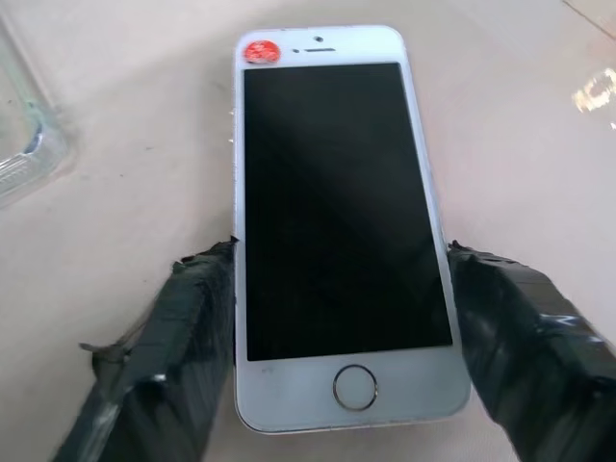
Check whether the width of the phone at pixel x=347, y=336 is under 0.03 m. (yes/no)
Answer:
no
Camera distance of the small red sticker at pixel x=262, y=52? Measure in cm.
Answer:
roughly 12.3 cm
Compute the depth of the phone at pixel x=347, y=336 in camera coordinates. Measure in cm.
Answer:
roughly 9.0 cm
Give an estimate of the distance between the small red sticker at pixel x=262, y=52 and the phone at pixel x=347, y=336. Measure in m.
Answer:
roughly 0.093 m
